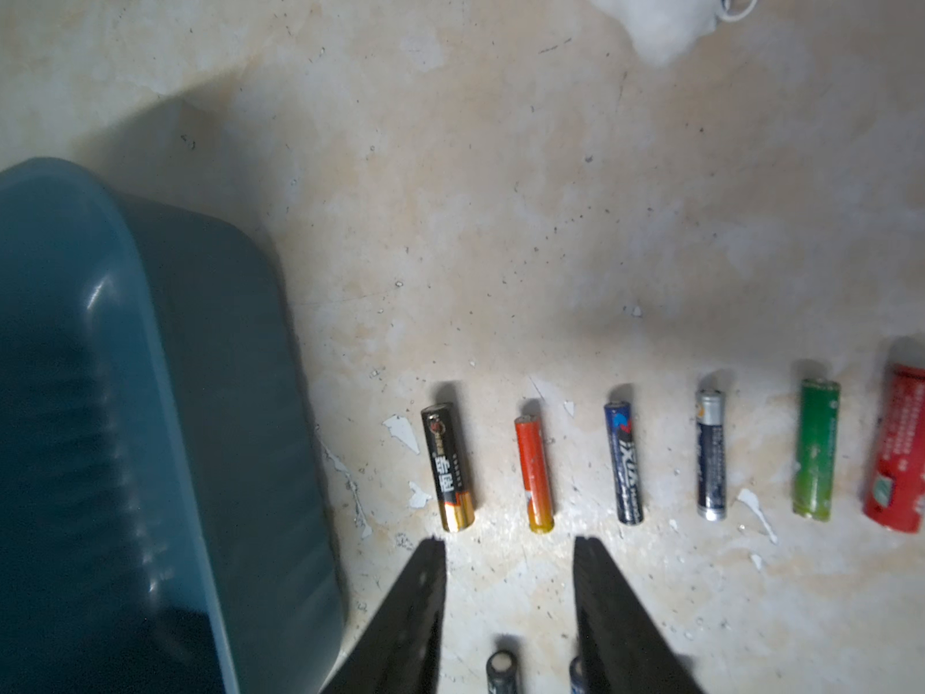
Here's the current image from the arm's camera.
Query: How much further along its pointing direction must the tool tip go to reach the level of the orange battery at (528, 427)? Measure in m.
Result: 0.061 metres
Query: What's the left-right separation from the fingertips to the orange battery at (528, 427)? Measure in m.
Result: 0.009 metres to the right
